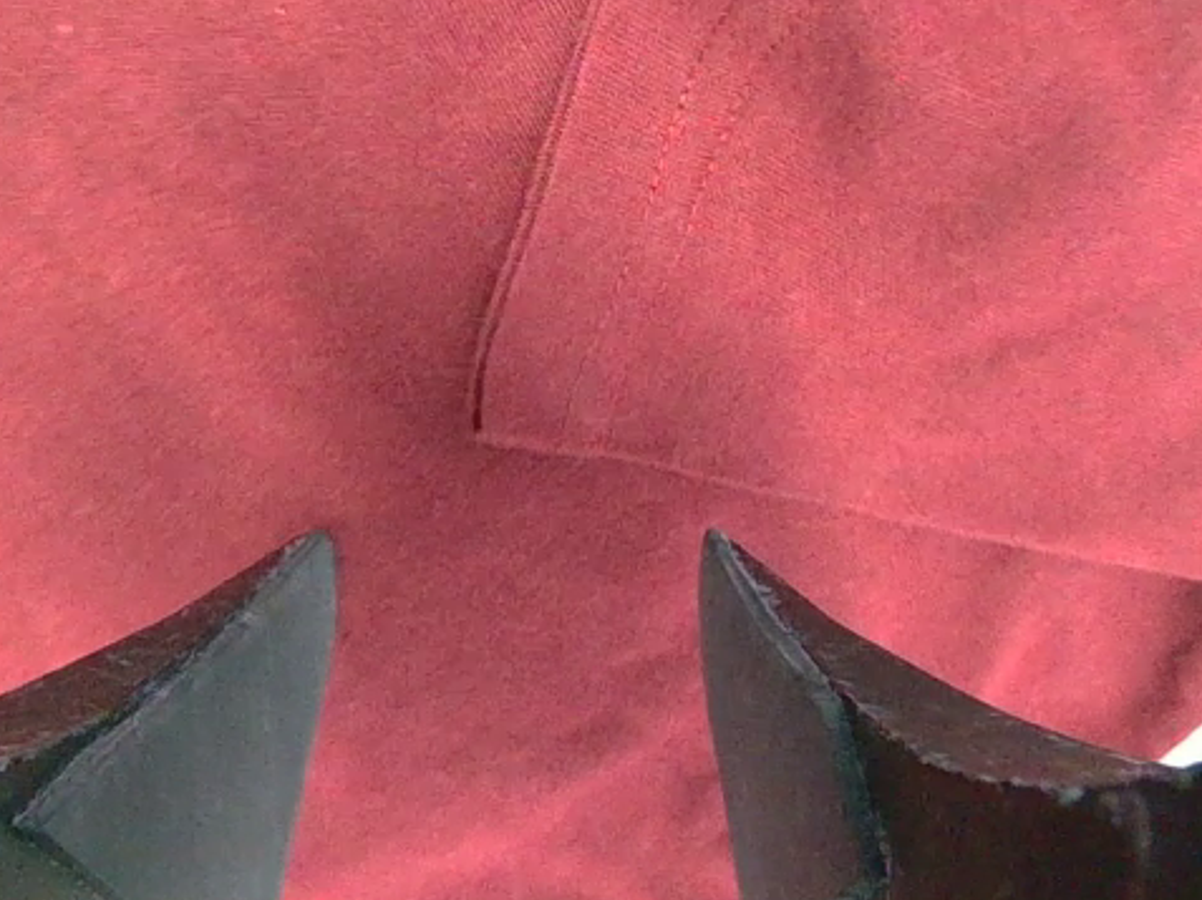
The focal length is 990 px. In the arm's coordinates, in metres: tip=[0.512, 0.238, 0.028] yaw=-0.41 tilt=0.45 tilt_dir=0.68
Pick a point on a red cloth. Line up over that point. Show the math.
Red cloth: at (865, 172)
Where the gripper would land: (499, 520)
Error right in the picture ~ 0.056 m
Error up in the picture ~ 0.053 m
Picture right, in the arm's axes = (cos(yaw), sin(yaw)) = (cos(-0.41), sin(-0.41)) = (0.917, -0.399)
Picture up, in the arm's axes = (-sin(yaw), cos(yaw)) = (0.399, 0.917)
Move = error right * picture right + error up * picture up = 0.056 * (0.917, -0.399) + 0.053 * (0.399, 0.917) = (0.072, 0.026) m
Target = tip + move = (0.512, 0.238) + (0.072, 0.026) = (0.584, 0.264) m
Distance to move = sqrt(0.072**2 + 0.026**2) = 0.077 m
Lined up already (within 0.02 m)? 0.077 >= 0.02, so no
